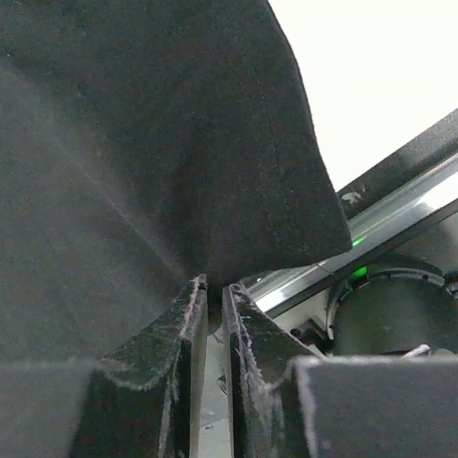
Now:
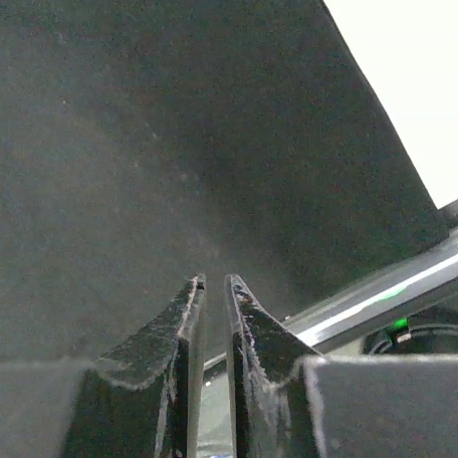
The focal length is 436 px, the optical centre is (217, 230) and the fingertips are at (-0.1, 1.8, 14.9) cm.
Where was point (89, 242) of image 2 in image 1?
[54, 233]
